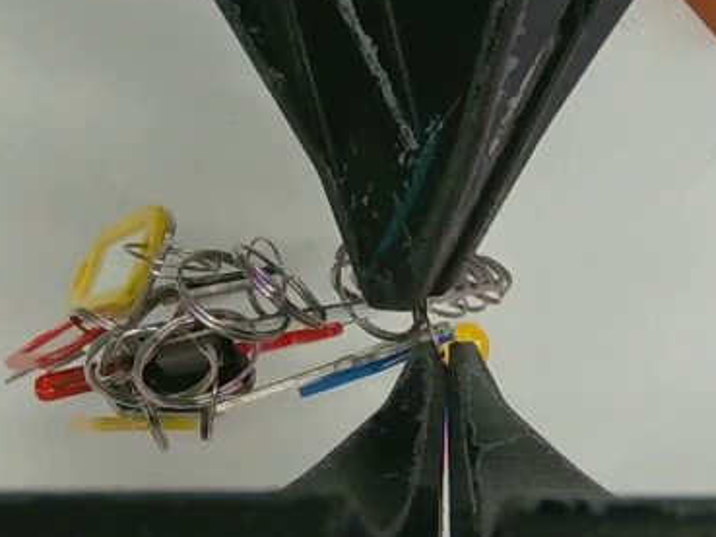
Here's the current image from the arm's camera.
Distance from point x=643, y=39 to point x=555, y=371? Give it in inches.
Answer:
9.3 inches
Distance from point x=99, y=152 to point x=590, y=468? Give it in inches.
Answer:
11.1 inches
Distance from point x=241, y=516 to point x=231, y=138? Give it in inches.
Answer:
11.0 inches
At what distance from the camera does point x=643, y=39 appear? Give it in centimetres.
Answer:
47.2 centimetres
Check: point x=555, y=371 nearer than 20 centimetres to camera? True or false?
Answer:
false
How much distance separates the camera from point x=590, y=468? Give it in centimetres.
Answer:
38.9 centimetres
